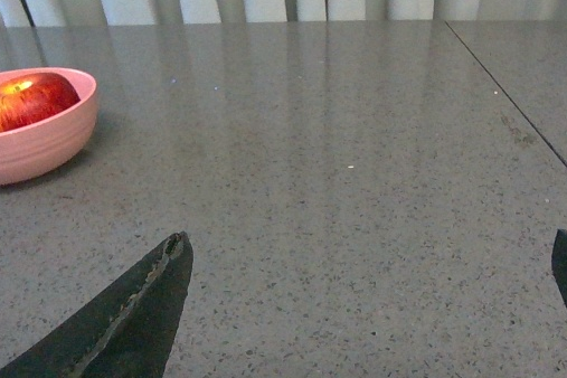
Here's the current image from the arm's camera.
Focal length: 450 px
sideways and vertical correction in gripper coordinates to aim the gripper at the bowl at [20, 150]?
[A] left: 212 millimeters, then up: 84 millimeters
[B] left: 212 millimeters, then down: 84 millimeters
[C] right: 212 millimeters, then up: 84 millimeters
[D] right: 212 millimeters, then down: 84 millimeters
B
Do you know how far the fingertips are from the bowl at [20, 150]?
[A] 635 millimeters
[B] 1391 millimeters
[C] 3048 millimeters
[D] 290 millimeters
D
